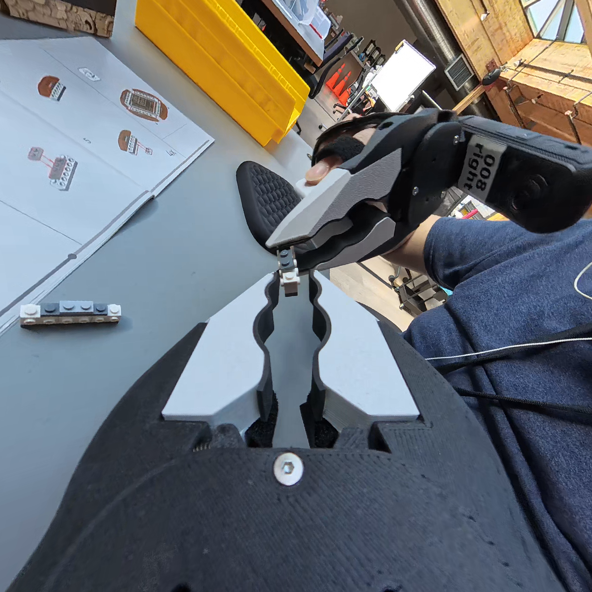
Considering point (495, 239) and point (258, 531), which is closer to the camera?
point (258, 531)

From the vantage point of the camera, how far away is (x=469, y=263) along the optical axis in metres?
0.36

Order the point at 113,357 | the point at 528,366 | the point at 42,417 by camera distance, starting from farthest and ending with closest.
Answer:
the point at 528,366, the point at 113,357, the point at 42,417

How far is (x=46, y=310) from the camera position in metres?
0.15

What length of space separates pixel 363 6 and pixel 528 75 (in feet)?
11.41

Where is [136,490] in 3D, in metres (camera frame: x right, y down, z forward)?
(-0.030, 0.037, 0.047)

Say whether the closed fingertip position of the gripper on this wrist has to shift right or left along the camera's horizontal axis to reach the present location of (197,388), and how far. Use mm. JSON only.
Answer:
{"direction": "left", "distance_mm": 28}

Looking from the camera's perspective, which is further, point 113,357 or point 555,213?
point 113,357

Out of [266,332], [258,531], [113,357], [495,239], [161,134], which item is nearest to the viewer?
[258,531]

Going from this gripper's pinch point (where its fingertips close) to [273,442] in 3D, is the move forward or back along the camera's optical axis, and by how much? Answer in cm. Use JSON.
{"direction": "forward", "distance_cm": 6.0}

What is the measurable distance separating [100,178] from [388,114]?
0.805ft

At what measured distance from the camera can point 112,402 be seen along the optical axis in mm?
159

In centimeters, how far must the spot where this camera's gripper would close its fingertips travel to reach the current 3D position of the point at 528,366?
25.6

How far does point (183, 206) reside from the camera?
0.924 ft

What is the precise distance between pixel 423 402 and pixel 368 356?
0.064ft

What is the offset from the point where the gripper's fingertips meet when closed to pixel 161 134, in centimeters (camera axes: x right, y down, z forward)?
(-17.1, -19.2, 16.4)

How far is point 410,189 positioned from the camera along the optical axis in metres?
0.18

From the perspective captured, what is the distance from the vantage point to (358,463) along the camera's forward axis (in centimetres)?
5.1

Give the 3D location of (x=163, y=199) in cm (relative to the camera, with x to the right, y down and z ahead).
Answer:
(-14.3, -10.4, 26.8)

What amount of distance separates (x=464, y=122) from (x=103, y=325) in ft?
0.98

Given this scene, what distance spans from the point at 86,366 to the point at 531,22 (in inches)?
334.92

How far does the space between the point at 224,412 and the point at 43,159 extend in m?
0.26

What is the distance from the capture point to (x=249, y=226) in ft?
1.11

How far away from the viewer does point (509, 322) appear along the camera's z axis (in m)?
0.28

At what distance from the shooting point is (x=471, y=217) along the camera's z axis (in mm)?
2454

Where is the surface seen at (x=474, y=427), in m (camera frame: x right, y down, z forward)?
(0.044, 0.032, 0.061)

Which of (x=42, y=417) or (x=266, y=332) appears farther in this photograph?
(x=42, y=417)
